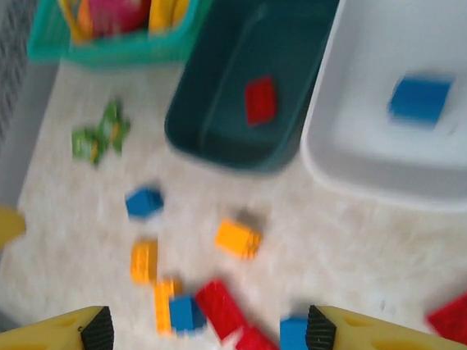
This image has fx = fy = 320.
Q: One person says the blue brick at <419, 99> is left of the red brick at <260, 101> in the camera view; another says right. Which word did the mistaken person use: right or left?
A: left
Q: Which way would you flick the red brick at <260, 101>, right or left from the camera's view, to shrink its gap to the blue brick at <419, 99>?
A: right
